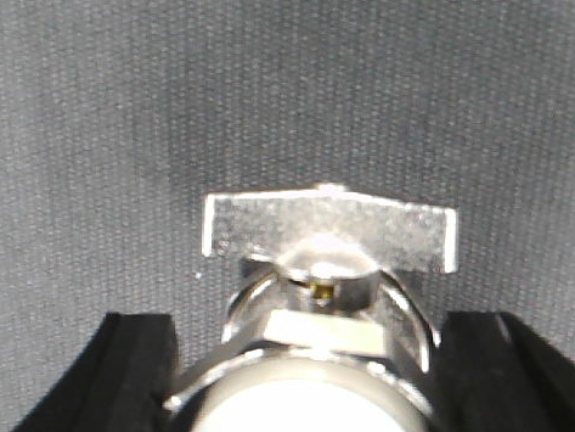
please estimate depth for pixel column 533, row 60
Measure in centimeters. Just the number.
15.8
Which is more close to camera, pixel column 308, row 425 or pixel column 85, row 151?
pixel column 308, row 425
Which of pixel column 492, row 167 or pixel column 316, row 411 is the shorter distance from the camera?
pixel column 316, row 411
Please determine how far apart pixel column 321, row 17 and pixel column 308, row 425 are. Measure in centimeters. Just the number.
11.4
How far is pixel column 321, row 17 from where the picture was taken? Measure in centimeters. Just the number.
16.0
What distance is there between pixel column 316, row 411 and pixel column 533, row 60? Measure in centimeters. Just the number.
11.9
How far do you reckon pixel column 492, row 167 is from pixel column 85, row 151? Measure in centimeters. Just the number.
11.5
